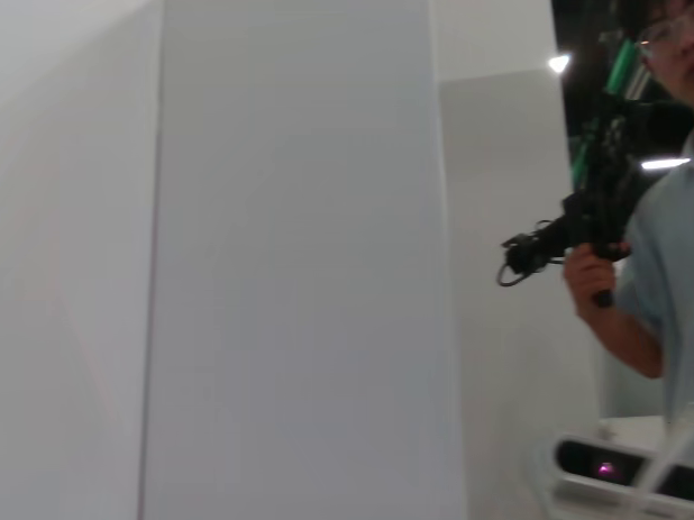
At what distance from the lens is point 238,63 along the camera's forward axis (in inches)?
37.67

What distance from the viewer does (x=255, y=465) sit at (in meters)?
0.84

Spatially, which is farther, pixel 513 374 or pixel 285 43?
pixel 513 374

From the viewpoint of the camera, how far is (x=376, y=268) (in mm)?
893

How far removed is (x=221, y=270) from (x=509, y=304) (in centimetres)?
101.3

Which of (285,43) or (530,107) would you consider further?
(530,107)

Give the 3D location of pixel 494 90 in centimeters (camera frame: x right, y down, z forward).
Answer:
(40.7, -46.8, 190.4)

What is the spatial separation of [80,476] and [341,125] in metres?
0.54

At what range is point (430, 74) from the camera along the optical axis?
3.110 ft

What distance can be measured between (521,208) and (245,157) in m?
1.05

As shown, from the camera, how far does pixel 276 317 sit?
0.88 metres

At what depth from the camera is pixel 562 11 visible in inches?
185.55

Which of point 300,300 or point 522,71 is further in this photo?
point 522,71

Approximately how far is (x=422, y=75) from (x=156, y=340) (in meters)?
0.51

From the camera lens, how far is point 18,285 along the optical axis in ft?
2.02

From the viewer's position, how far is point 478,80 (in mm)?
1915

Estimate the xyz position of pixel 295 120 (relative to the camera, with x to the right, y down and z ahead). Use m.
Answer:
(-0.070, -0.191, 0.937)
